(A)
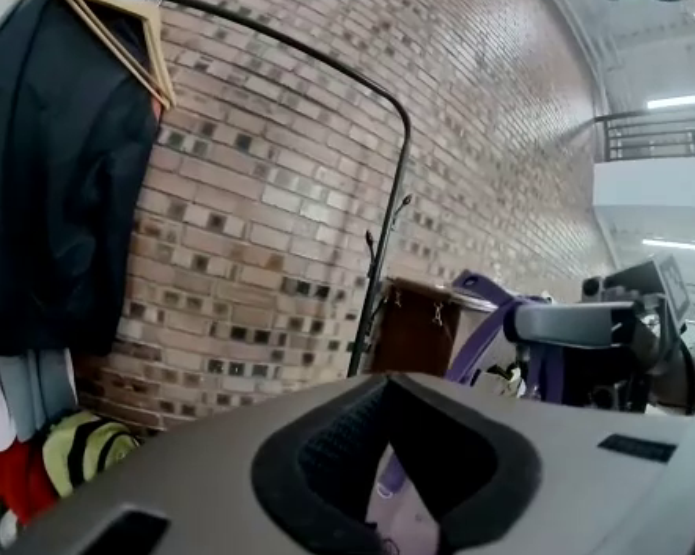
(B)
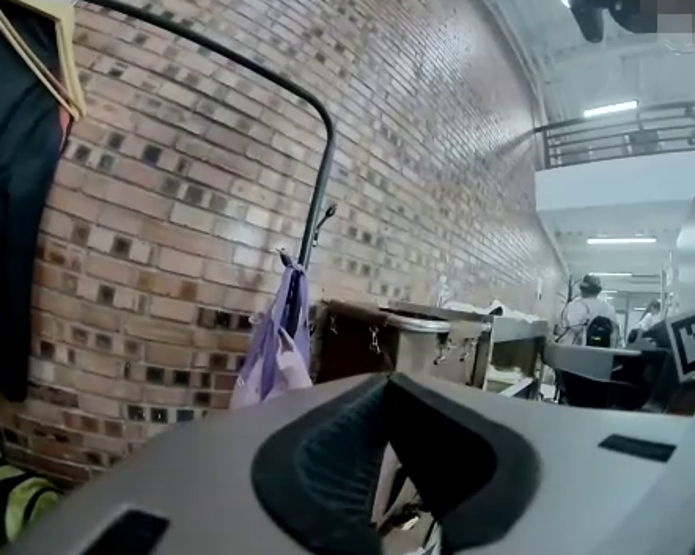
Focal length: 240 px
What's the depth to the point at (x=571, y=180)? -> 225.3 cm
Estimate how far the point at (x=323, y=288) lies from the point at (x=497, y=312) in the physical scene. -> 62.4 cm
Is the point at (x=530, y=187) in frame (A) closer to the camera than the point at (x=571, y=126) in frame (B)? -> Yes
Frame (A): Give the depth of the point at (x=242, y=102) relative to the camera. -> 60.9 cm
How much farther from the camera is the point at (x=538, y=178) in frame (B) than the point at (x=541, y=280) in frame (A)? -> 107.9 cm
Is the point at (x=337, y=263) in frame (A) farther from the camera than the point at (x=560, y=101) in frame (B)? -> No
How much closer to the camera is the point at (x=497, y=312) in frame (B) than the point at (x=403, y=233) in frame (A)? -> 18.9 cm
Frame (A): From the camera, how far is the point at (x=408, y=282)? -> 76.4 cm
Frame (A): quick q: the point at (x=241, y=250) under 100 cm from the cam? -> Yes
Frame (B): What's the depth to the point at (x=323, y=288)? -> 84.9 cm
